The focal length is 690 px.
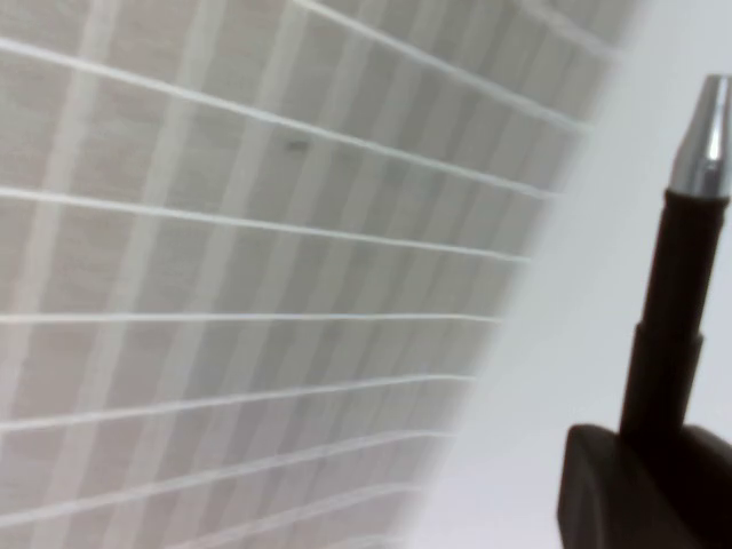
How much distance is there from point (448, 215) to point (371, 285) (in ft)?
0.258

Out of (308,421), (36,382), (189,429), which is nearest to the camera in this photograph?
(36,382)

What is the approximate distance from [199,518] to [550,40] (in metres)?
0.378

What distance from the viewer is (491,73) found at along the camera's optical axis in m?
0.466

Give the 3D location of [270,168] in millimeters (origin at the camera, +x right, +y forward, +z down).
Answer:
(-44, 356, -59)

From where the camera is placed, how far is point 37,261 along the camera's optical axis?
0.274 meters

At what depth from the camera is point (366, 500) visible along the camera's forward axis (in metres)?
0.563

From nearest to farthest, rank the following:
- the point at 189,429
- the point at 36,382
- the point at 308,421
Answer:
the point at 36,382, the point at 189,429, the point at 308,421

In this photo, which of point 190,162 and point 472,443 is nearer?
point 190,162

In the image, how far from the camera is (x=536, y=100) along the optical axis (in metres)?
0.465

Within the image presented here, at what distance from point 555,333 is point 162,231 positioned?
27.1 centimetres

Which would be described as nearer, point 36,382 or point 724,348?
point 36,382

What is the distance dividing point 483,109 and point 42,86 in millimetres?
308

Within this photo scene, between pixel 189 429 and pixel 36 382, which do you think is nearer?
pixel 36 382

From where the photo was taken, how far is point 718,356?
0.401 meters

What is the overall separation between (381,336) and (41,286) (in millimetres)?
275

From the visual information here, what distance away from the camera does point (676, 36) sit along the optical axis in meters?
0.408

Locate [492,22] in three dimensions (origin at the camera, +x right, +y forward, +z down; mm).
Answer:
(87, 445, -167)

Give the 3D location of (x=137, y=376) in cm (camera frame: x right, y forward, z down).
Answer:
(-10.9, 34.4, 4.7)

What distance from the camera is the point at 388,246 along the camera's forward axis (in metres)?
0.475

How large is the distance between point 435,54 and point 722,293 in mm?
220

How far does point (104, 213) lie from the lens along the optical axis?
28.9 cm

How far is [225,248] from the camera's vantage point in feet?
1.160
